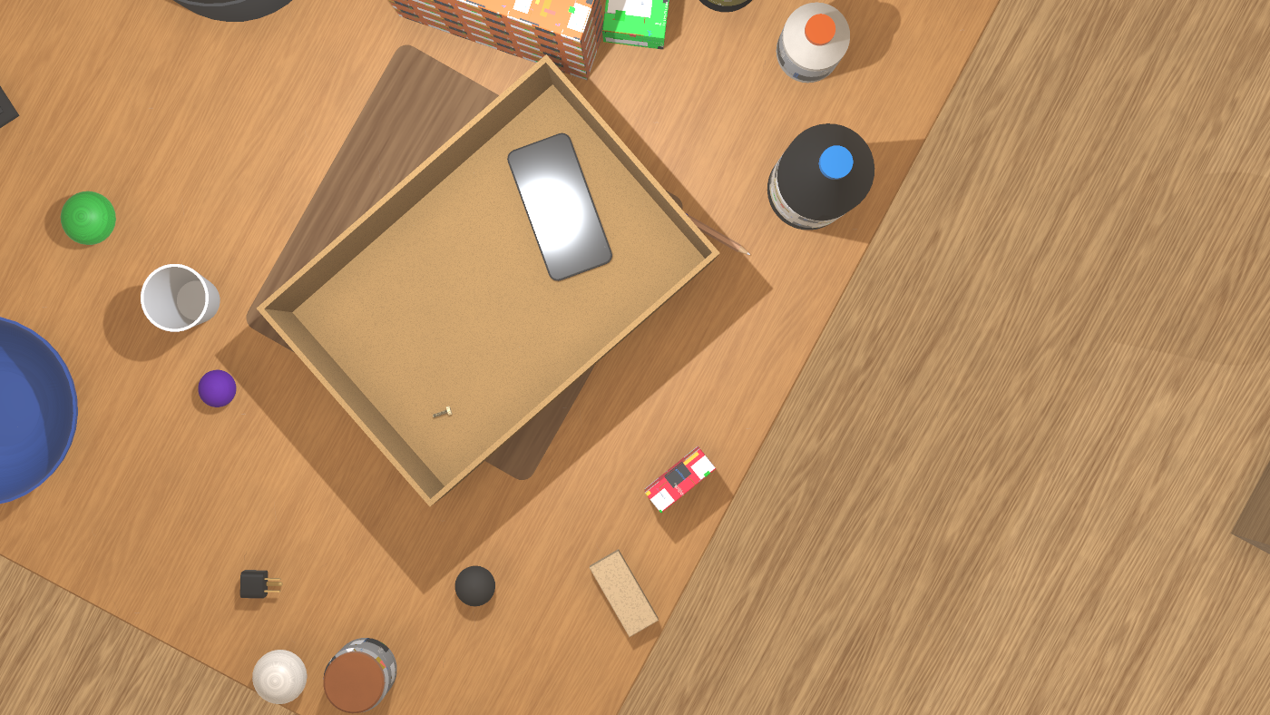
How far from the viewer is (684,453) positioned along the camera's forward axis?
2.200 metres

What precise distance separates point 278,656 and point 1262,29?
182.4 cm

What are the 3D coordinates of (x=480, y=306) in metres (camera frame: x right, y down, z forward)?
(-0.165, -0.055, 2.196)

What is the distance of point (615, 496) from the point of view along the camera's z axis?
2.200 meters

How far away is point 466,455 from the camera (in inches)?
86.47

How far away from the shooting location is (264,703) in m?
3.118

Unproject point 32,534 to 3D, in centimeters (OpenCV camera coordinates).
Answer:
(-64.4, 19.0, 220.0)

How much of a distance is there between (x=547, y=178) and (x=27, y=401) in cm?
60.3

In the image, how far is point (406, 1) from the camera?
2.058 meters

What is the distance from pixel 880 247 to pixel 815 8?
1.067 meters

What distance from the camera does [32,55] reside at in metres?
2.199

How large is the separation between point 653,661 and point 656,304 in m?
1.204

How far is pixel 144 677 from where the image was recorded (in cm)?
311.8

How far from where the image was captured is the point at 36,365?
2187 millimetres

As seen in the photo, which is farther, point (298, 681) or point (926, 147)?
point (926, 147)

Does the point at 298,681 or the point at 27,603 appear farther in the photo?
the point at 27,603

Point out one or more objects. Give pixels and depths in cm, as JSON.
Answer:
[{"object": "ball", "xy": [279, 676], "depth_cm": 214.4}, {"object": "phone", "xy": [560, 207], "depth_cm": 218.8}]
